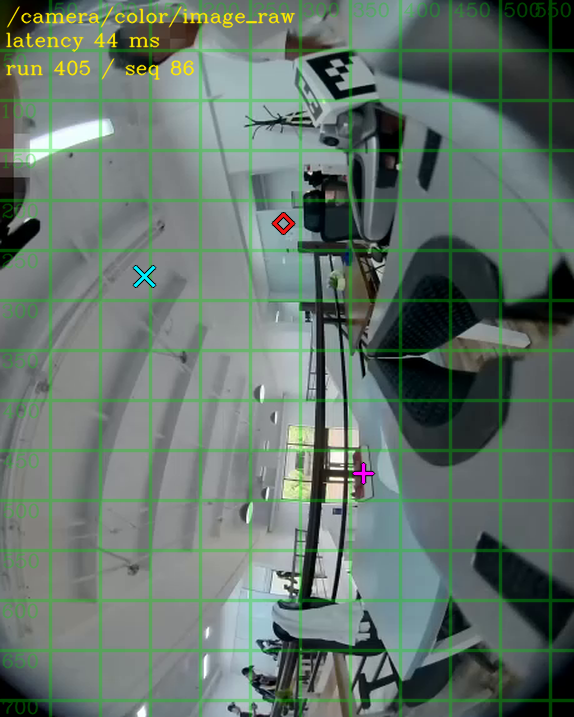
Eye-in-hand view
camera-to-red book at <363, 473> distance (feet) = 3
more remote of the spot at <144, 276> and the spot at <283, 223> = spot at <283, 223>
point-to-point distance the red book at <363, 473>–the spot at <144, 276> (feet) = 13
